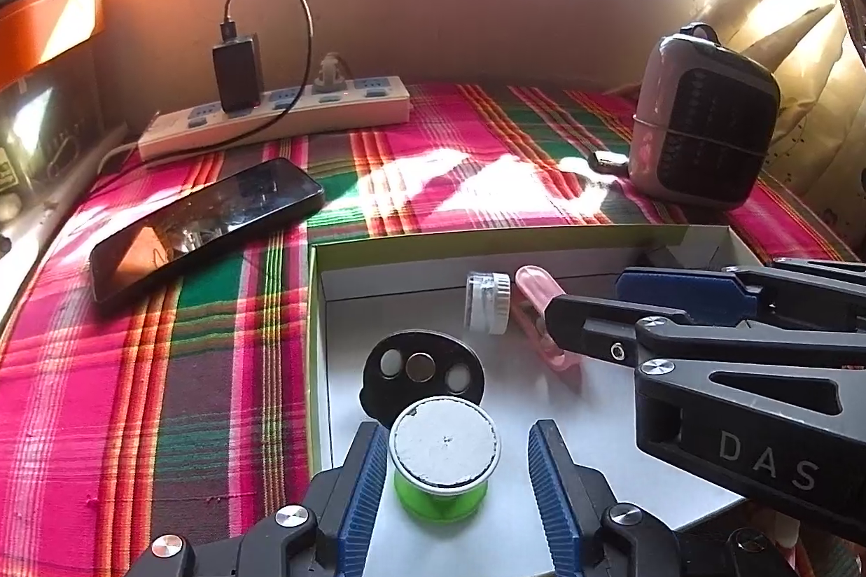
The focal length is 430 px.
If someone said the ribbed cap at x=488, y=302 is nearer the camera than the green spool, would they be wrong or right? wrong
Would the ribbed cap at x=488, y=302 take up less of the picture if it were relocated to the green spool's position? no
